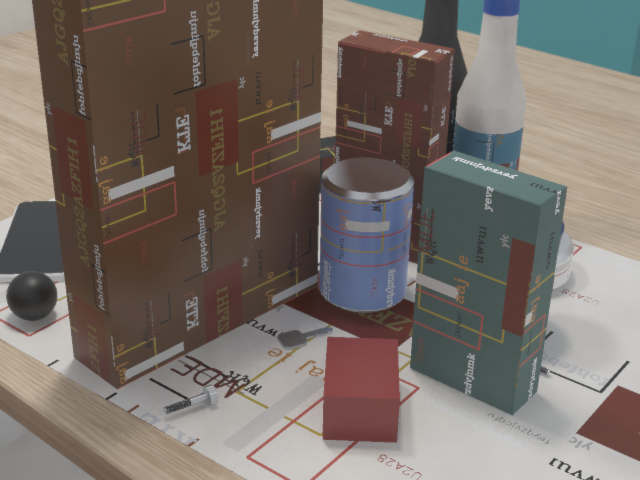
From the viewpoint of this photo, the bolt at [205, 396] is twenty-nine inches away.
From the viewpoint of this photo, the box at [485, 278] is twenty-eight inches away.
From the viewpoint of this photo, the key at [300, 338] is thirty-two inches away.
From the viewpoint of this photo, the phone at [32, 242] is thirty-seven inches away.
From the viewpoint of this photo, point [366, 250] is thirty-two inches away.
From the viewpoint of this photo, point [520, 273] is twenty-seven inches away.
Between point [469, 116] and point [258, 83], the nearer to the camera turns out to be point [258, 83].
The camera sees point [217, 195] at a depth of thirty inches.
